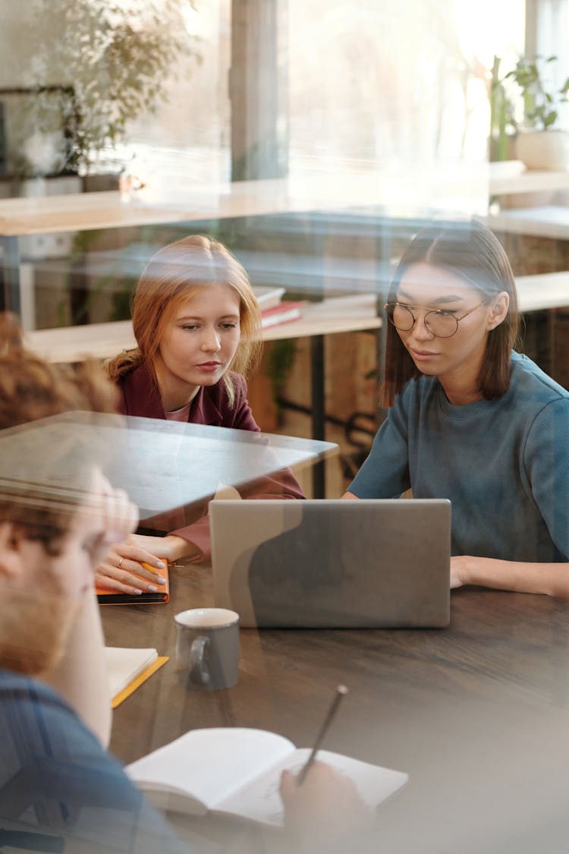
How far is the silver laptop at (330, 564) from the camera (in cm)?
237.3
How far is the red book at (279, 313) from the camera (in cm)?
258.3
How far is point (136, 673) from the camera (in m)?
2.27
